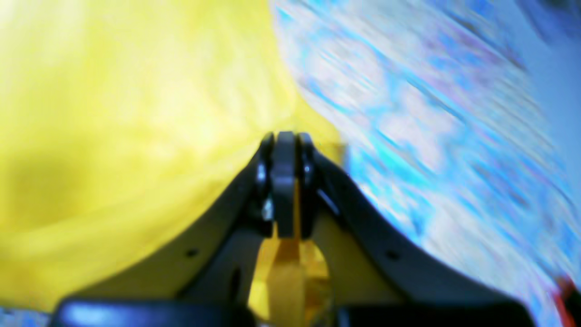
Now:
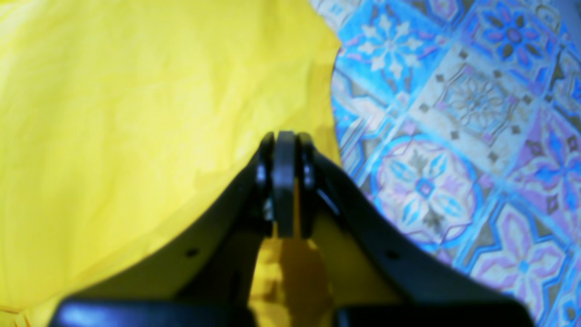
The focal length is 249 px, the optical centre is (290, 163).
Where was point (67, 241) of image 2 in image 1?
[60, 100]
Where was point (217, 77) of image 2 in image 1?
out of view
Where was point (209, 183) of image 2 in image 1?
[178, 60]
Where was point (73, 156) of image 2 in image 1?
[62, 38]
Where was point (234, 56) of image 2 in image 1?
out of view
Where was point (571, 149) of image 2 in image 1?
[463, 45]
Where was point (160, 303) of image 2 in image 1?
on the gripper
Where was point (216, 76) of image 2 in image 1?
out of view
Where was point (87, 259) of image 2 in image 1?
[78, 112]
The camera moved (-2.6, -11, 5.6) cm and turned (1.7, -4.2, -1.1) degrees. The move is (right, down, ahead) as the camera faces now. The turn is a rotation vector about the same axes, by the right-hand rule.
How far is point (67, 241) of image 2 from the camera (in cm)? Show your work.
Match in image 1: (60, 100)
Lens distortion: small
With the camera's turn undone = (60, 100) rotated by (-1.7, 4.2, 1.1) degrees = (94, 107)
Shift in y = 107 - 241 = -134 px
Pixels from centre = 107 - 163 = -56 px
Depth = (focal length × move down - pixels from centre × move ahead) / shift = (249 × (-11) - (-56) × 5.6) / (-134) = (-2739 - (-313.6)) / (-134) = -2425.4 / (-134) = 18.1 cm
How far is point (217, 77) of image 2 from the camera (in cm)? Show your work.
Match in image 1: out of view, so can't triangulate
Depth ≈ 21.5 cm
